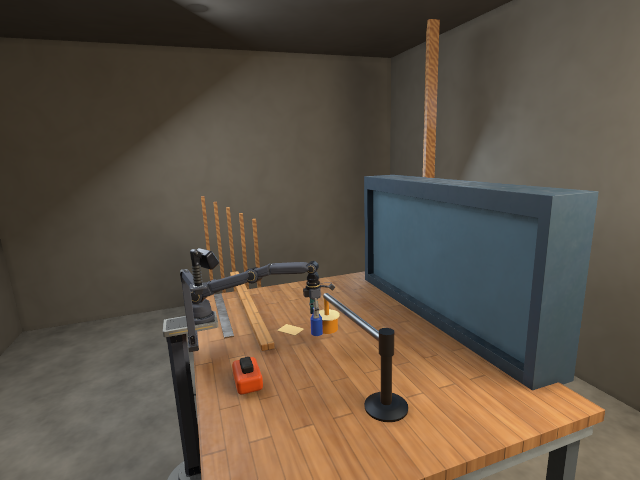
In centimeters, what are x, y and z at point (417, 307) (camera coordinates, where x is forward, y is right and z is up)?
(227.4, 59.2, -41.0)

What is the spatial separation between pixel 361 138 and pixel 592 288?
319.2 centimetres

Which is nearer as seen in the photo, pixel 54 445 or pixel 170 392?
pixel 54 445

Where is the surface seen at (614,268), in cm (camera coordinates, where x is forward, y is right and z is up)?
(260.6, 204.9, -19.8)

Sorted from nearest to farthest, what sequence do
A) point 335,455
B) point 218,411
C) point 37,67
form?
point 335,455
point 218,411
point 37,67

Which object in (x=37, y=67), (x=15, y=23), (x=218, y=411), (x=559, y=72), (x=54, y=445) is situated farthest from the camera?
(x=37, y=67)

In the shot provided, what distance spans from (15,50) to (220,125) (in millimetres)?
1998

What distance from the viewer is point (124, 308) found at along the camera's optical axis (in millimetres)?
4436

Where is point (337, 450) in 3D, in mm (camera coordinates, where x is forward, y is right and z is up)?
(1267, 59, -712)

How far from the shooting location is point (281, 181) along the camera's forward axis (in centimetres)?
477.2

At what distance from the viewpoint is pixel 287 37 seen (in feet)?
12.793

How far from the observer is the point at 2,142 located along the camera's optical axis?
3.730 m

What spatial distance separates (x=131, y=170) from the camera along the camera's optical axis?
4168 millimetres

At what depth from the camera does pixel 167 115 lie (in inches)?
164.57

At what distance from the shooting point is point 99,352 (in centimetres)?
361.8

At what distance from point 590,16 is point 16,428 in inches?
192.87

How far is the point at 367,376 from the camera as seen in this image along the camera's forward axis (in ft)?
5.499

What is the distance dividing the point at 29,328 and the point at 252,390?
390.4 cm

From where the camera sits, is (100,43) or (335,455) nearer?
(335,455)

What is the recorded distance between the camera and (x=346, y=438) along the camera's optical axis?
1.319 m

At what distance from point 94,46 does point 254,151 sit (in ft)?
6.251

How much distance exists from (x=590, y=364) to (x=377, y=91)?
3832mm
